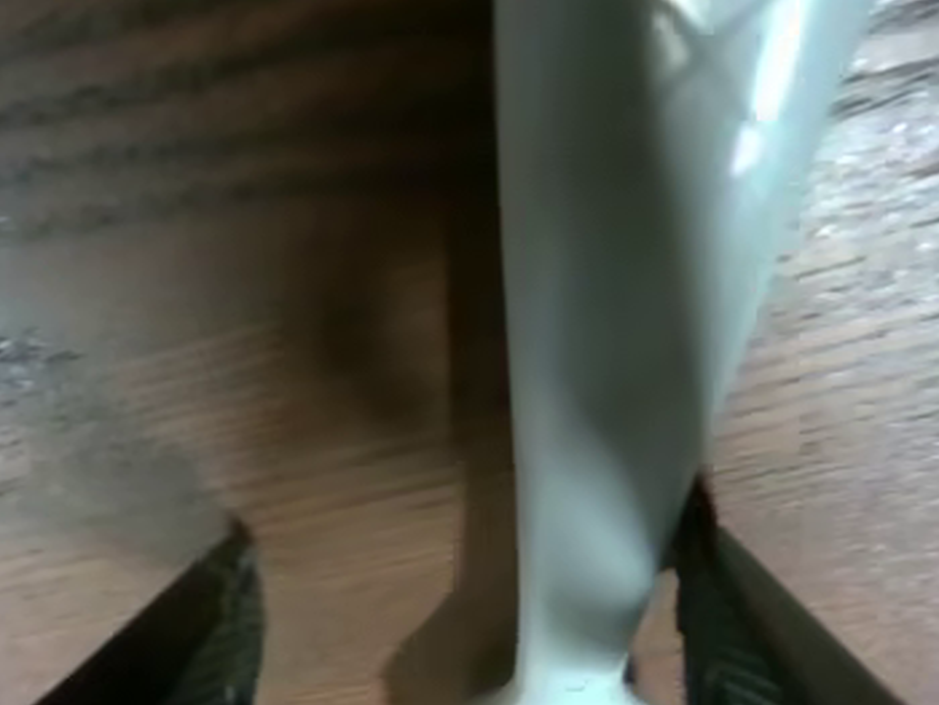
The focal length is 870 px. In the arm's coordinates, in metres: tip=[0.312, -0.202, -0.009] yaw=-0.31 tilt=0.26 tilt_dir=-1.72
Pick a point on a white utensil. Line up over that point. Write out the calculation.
White utensil: pixel (672, 180)
Where the gripper would land: (445, 556)
Error right in the picture ~ 0.017 m
Error up in the picture ~ 0.052 m
Picture right, in the arm's axes = (cos(yaw), sin(yaw)) = (cos(-0.31), sin(-0.31)) = (0.952, -0.305)
Picture up, in the arm's axes = (-sin(yaw), cos(yaw)) = (0.305, 0.952)
Move = error right * picture right + error up * picture up = 0.017 * (0.952, -0.305) + 0.052 * (0.305, 0.952) = (0.032, 0.044) m
Target = tip + move = (0.312, -0.202) + (0.032, 0.044) = (0.344, -0.158) m
Length of the move = sqrt(0.032**2 + 0.044**2) = 0.054 m
Already lined up (within 0.02 m)? 0.054 >= 0.02, so no
